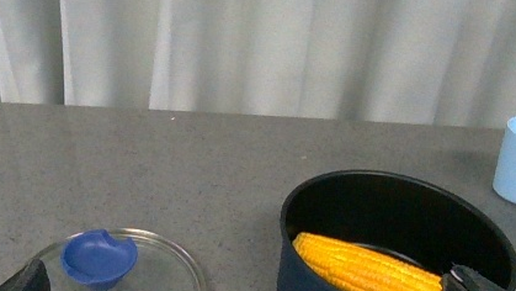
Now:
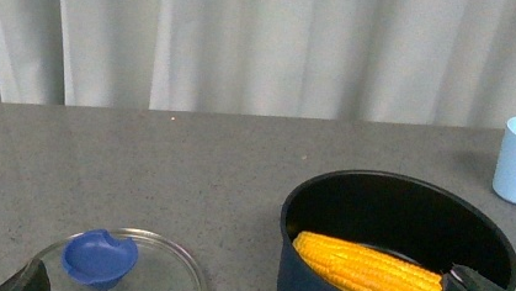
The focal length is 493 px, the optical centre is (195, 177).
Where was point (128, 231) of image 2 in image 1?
[128, 231]
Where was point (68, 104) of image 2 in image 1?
[67, 103]
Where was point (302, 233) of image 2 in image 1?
[301, 234]
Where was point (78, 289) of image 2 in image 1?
[77, 289]
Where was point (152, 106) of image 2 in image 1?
[151, 106]
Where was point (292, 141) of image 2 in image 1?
[292, 140]
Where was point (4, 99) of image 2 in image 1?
[3, 98]
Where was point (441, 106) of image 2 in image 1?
[441, 107]
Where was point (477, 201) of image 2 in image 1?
[477, 201]
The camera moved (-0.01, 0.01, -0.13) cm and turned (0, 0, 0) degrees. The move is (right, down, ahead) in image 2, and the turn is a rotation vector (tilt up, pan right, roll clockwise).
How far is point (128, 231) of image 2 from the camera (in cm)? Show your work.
In image 1: (128, 231)
Lens distortion: small
With the camera's turn undone = (128, 231) rotated by (0, 0, 0) degrees = (128, 231)
Parallax in x = 128 - 128 = 0 px, too small to triangulate
Depth by eye ~ 48.8 cm
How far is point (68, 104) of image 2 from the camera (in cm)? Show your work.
In image 1: (67, 103)
Lens distortion: small
With the camera's turn undone = (67, 103) rotated by (0, 0, 0) degrees = (67, 103)
Parallax in x = 67 - 68 = -1 px, too small to triangulate
Depth by eye ~ 73.8 cm
